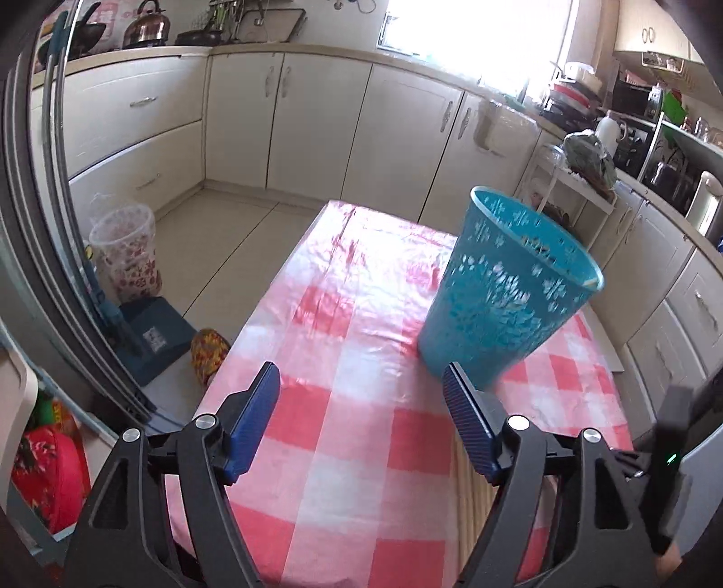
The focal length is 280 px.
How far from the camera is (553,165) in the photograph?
74.7cm

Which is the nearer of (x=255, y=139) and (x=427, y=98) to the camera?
(x=427, y=98)

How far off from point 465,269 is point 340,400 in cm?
14.1

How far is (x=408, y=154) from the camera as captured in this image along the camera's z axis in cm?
102.7

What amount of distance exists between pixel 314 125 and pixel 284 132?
13.9 cm

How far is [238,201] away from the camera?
1235mm

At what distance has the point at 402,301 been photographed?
321mm

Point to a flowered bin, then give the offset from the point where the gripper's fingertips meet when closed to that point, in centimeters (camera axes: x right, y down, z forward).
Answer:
(127, 253), offset (-62.7, -14.3, 42.0)

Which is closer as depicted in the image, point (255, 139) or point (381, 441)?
point (381, 441)

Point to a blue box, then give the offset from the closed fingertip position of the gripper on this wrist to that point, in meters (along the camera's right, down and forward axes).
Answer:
(154, 335), offset (-0.578, 0.082, 0.492)

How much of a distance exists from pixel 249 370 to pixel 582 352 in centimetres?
45.6

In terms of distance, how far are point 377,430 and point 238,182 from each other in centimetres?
135.9

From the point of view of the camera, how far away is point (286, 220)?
1199 millimetres

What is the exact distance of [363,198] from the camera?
1.20 metres

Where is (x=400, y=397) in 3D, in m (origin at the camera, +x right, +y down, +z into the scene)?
(0.035, 0.090, 0.228)

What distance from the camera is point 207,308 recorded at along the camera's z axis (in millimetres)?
766

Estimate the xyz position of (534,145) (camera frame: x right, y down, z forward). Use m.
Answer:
(0.738, -0.623, 0.877)

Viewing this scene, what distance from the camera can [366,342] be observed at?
265 millimetres

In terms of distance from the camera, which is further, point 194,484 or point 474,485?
point 474,485
